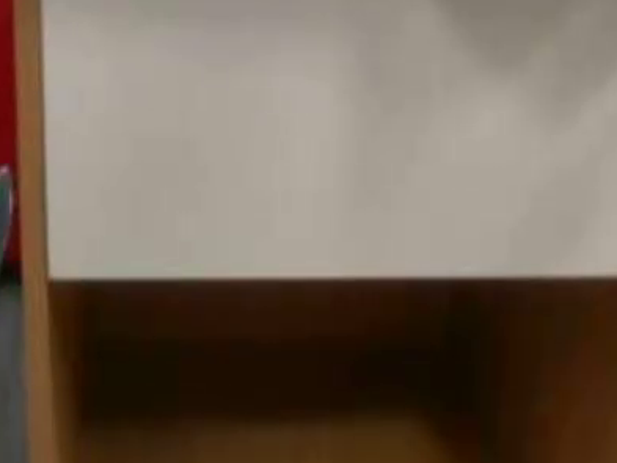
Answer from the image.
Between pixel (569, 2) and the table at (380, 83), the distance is 10.1 cm.
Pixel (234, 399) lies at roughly 69.8 cm from the camera.
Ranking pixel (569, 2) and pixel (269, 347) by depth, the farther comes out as pixel (269, 347).
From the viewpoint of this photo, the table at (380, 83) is 39.0 cm away.
